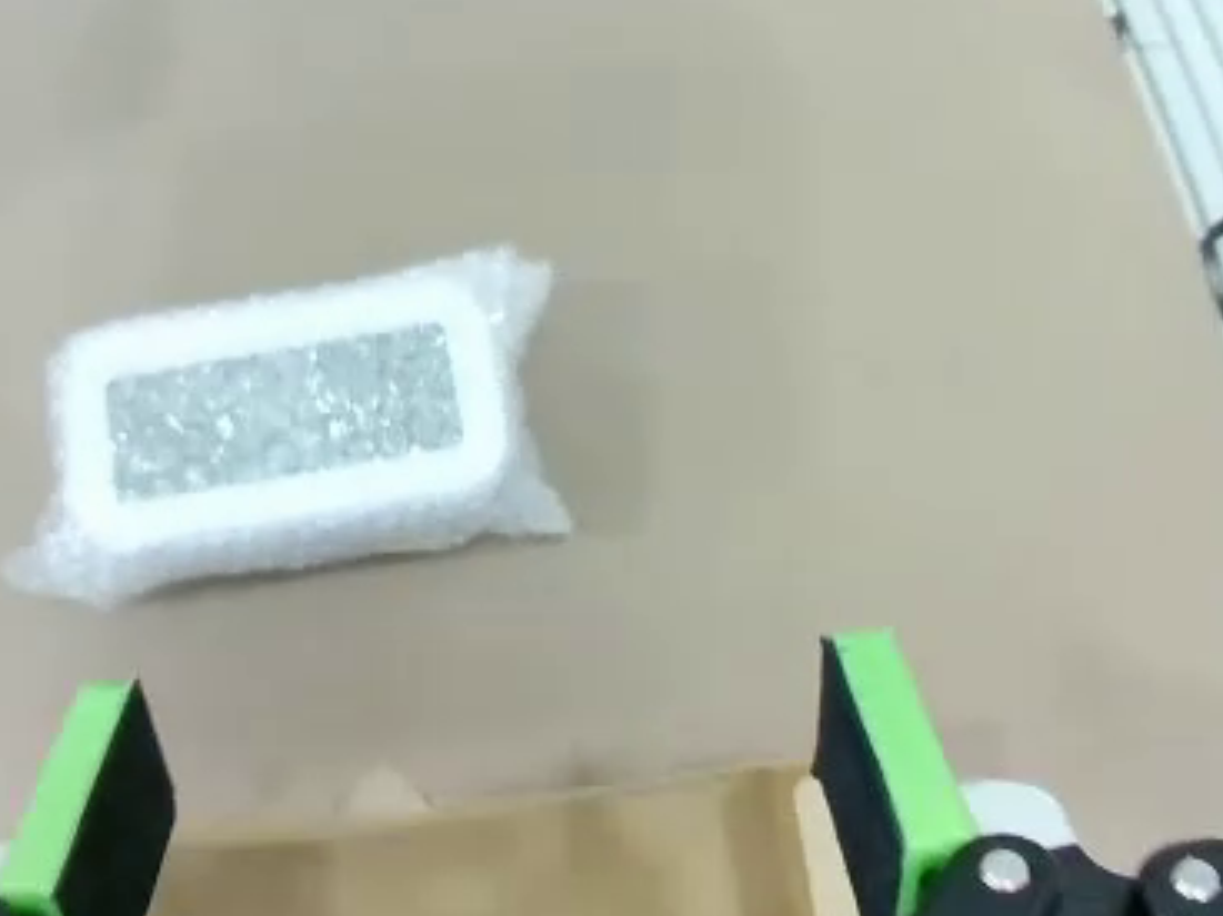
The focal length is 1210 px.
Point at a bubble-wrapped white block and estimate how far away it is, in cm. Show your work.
Location: (311, 424)
Edge pixels: (59, 462), (520, 392)
Apparent size = √((520 − 59)² + (462 − 392)²) = 466 px
Physical size ≈ 14.7 cm
Distance from the camera = focal length × physical size / apparent size = 1210 × 14.7 / 466 = 38.2 cm
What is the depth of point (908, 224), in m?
0.44
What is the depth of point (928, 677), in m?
0.39
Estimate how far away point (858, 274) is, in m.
0.44
